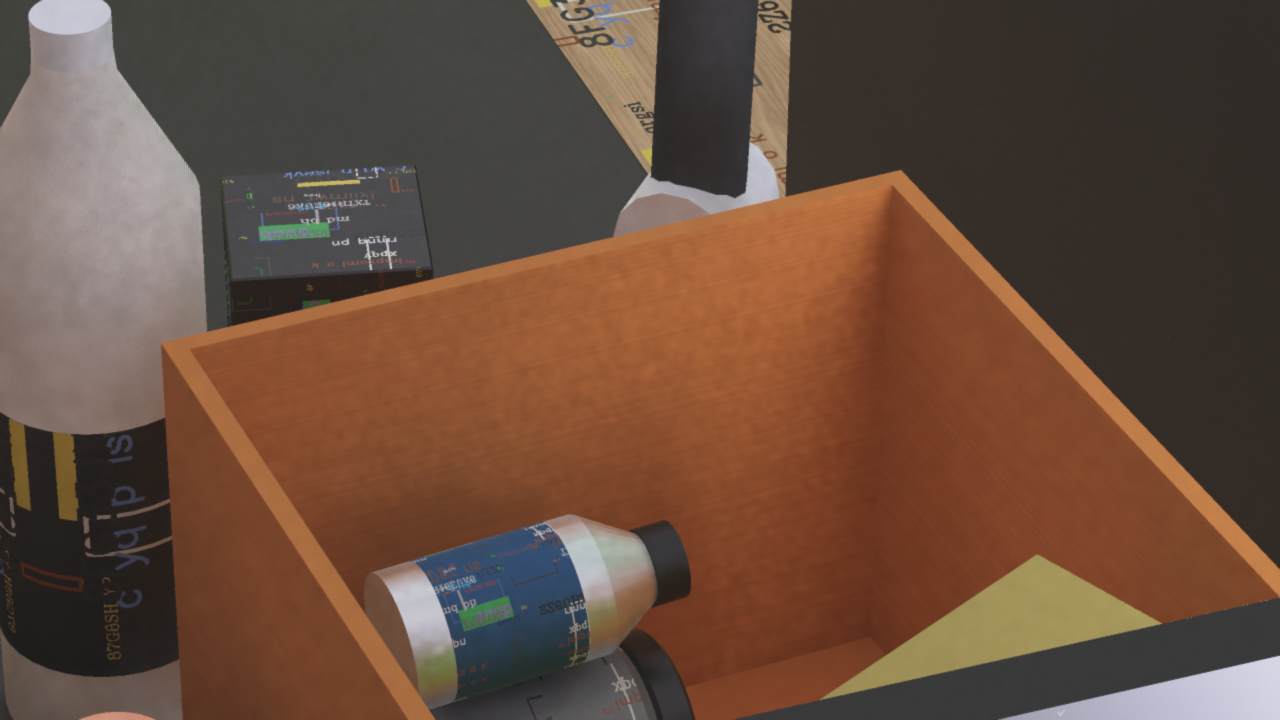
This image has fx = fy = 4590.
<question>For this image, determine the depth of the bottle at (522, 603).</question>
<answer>5.4 feet</answer>
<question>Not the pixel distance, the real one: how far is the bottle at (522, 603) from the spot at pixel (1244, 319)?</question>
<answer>2.6 feet</answer>
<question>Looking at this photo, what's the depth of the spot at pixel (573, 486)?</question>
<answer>5.8 feet</answer>
